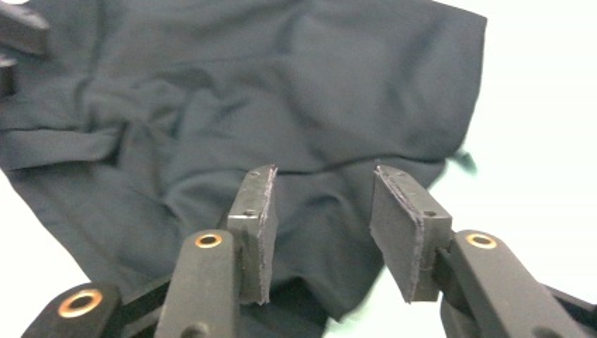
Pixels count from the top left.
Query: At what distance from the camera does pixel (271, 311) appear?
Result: 11.4 cm
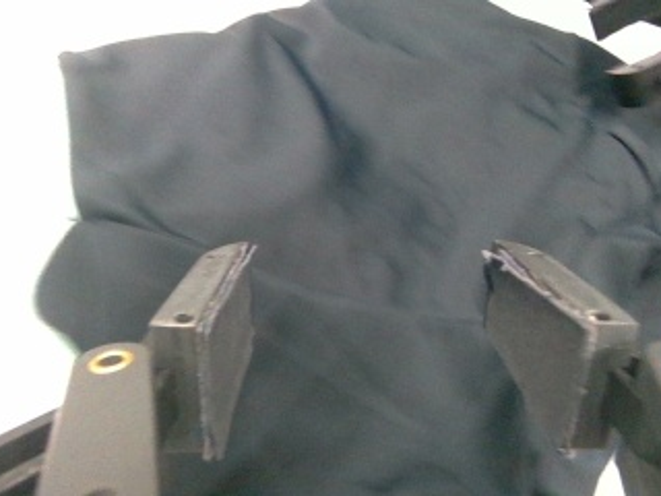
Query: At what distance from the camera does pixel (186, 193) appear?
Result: 14.6 cm
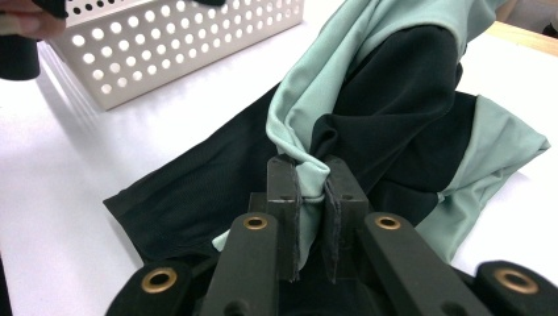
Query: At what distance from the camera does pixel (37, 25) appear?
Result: 14.1 cm
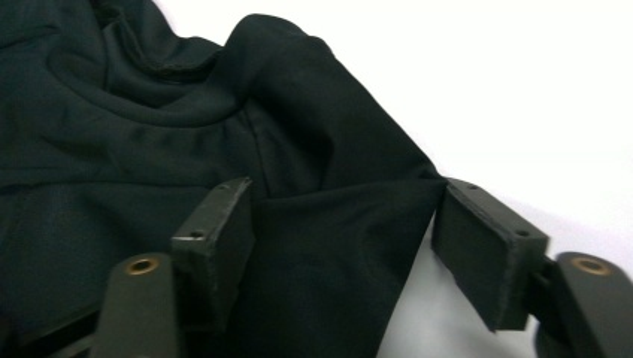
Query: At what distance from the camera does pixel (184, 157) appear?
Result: 9.6 cm
